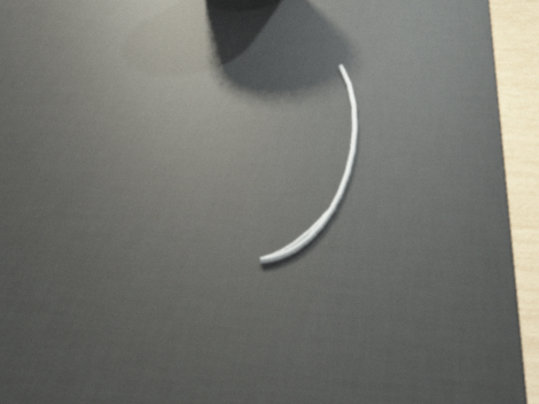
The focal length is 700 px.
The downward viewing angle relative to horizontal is 43 deg.
